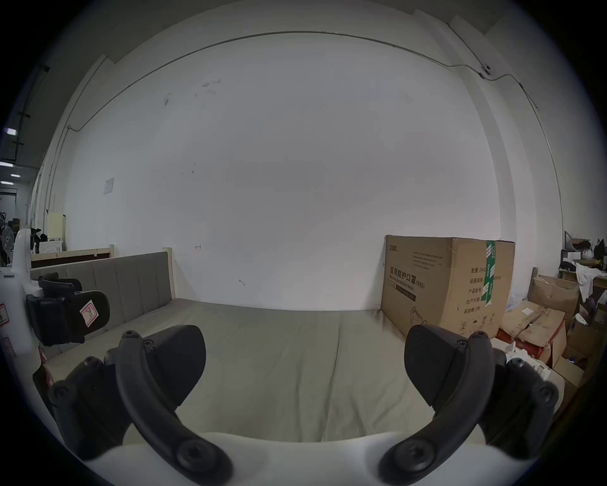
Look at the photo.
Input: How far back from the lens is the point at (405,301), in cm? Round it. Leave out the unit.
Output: 79
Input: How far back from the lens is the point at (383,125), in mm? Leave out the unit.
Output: 1036
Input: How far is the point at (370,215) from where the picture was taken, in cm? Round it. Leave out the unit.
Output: 108
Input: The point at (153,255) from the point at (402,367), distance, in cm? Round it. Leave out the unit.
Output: 146
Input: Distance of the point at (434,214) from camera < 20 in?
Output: no
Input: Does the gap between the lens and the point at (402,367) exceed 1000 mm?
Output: no
